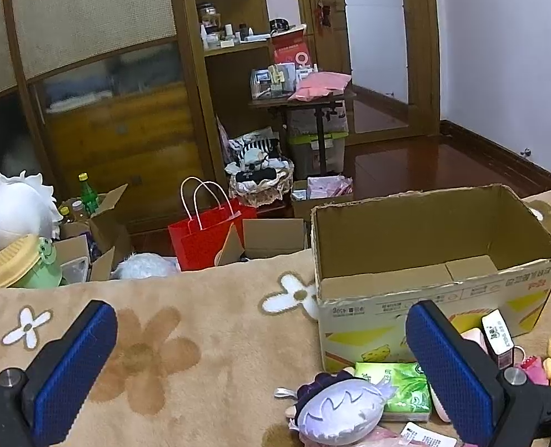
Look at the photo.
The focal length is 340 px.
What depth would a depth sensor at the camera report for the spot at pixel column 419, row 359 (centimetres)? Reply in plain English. In camera coordinates, the spot at pixel column 419, row 359 has a depth of 9.5 cm.
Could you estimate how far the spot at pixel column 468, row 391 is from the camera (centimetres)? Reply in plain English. Seen from the camera, the spot at pixel column 468, row 391 lies at a depth of 6.6 cm.
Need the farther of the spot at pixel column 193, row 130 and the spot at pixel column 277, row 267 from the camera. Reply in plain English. Of the spot at pixel column 193, row 130 and the spot at pixel column 277, row 267, the more distant from the viewpoint is the spot at pixel column 193, row 130.
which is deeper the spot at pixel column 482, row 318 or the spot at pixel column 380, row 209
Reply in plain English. Out of the spot at pixel column 482, row 318 and the spot at pixel column 380, row 209, the one further from the camera is the spot at pixel column 380, row 209.
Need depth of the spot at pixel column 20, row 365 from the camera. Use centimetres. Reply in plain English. From the viewpoint of this photo, the spot at pixel column 20, row 365 is 31.9 cm away.
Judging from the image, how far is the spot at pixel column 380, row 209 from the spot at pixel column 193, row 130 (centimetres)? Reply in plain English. In the real scene, the spot at pixel column 380, row 209 and the spot at pixel column 193, row 130 are separated by 107.9 cm, point to point.
